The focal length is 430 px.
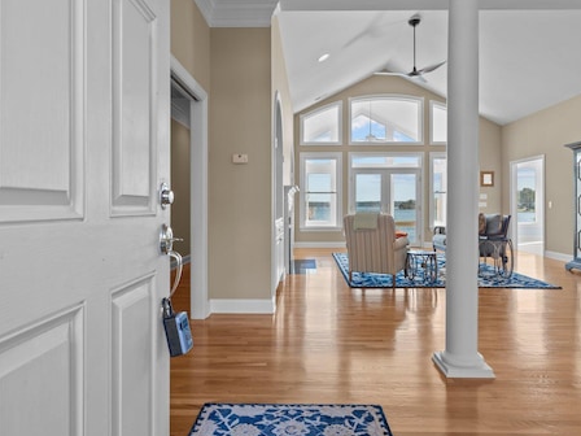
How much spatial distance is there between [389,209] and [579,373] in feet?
24.9

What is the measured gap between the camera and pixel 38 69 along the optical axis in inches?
26.3

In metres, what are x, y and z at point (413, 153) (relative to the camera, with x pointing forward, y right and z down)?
(9.87, 2.88, -1.51)

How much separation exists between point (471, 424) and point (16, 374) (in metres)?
1.91

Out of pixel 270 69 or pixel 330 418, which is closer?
pixel 330 418

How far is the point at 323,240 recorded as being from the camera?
9.96m

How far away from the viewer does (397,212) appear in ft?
32.7

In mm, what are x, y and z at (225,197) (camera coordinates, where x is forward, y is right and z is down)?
(3906, -595, -186)

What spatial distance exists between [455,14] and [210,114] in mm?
2230

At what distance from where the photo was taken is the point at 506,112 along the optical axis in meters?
8.98

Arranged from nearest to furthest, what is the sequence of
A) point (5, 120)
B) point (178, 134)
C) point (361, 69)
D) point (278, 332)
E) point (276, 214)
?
point (5, 120), point (278, 332), point (276, 214), point (178, 134), point (361, 69)

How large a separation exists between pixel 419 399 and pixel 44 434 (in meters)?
1.92

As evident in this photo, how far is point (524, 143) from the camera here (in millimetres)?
8804

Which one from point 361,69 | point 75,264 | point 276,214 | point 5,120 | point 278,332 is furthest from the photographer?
point 361,69

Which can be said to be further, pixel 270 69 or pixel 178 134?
pixel 178 134

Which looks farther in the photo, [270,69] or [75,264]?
[270,69]

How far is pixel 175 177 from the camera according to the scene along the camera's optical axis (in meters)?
6.87

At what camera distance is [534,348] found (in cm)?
294

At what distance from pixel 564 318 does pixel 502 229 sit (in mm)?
2039

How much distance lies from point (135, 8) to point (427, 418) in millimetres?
2002

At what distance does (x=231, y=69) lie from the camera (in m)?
3.86

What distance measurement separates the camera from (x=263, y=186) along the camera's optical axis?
12.8ft

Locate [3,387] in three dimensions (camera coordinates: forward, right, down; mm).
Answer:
(598, -394, 232)
